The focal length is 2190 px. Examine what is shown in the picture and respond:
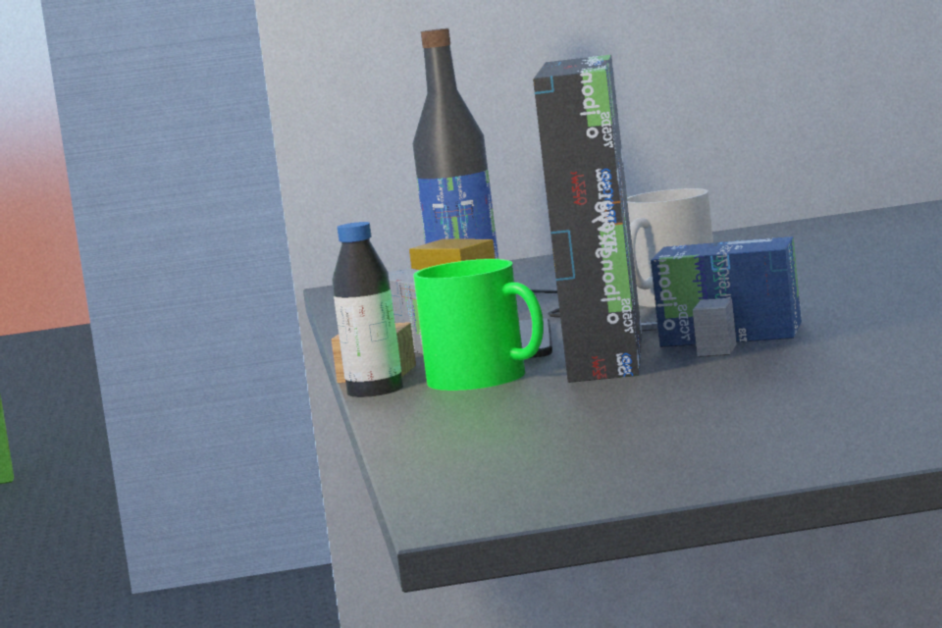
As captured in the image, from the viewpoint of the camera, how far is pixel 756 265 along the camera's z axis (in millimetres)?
2003

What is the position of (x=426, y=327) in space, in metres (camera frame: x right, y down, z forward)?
(-0.040, 0.012, 1.972)

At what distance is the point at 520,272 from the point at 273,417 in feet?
4.056

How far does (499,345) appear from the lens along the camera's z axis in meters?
1.961

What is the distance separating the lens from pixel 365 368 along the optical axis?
197.7 centimetres

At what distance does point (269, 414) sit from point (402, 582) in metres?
2.239

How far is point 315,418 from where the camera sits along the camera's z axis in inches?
104.58

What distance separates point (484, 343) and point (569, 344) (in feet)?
0.257

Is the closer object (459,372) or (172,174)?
(459,372)

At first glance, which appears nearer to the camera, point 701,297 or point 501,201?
point 701,297

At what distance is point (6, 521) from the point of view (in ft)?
14.228

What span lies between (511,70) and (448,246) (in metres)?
0.449

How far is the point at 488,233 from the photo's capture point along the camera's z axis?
2.305 metres

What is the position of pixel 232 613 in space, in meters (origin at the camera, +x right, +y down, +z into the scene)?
(-0.388, 0.486, 3.561)

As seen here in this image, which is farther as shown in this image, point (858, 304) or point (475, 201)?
point (475, 201)

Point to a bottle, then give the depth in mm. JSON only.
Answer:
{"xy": [365, 315], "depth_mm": 1968}

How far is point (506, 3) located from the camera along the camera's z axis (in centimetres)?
260.5

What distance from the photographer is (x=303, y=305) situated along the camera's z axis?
263.2cm
